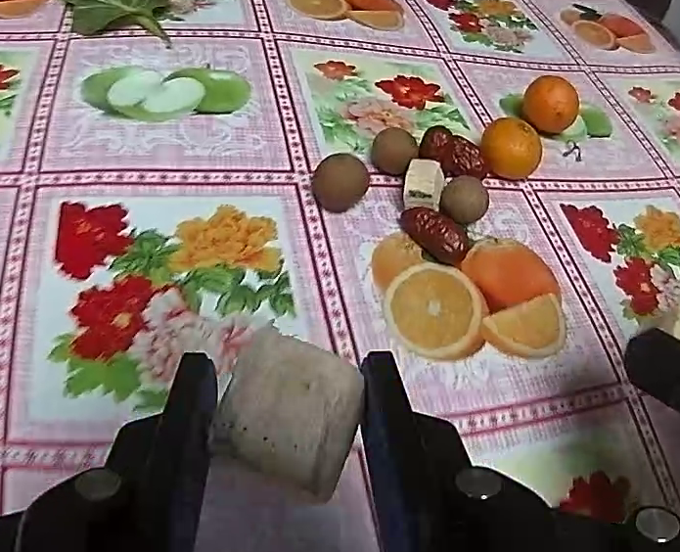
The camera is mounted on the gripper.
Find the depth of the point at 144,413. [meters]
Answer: 0.184
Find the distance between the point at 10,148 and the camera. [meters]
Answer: 0.239
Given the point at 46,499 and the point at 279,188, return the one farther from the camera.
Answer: point at 279,188
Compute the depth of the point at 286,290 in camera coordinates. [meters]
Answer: 0.230
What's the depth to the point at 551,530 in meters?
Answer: 0.073
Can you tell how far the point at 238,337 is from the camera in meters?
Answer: 0.211
